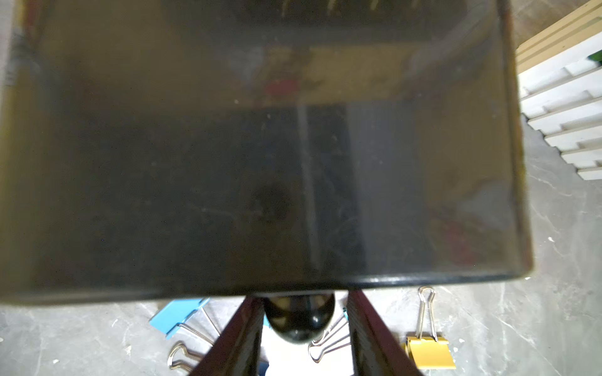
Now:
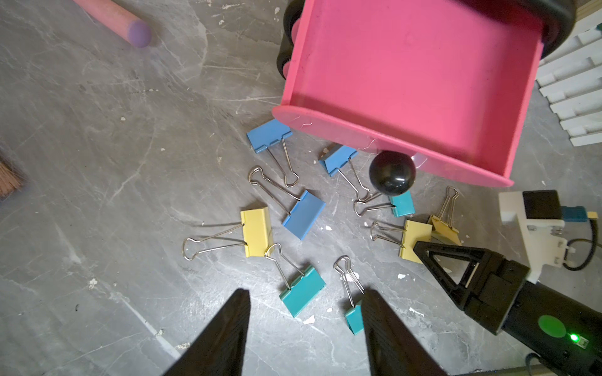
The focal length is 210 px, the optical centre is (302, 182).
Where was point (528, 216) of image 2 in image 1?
moved
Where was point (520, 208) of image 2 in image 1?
moved
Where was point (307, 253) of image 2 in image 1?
out of view
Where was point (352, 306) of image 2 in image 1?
out of view
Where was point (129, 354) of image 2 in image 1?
out of view
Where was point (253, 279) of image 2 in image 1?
out of view
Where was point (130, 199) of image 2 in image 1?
out of view
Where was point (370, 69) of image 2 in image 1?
hidden
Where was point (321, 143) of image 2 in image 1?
hidden
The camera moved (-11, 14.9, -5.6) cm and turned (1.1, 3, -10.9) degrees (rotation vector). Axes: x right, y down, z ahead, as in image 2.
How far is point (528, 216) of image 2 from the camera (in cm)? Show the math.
Match in image 1: it moved, so can't triangulate
Depth by eye ≈ 21.7 cm
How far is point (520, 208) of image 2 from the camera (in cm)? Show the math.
Match in image 1: it moved, so can't triangulate
Depth by eye ≈ 22.4 cm
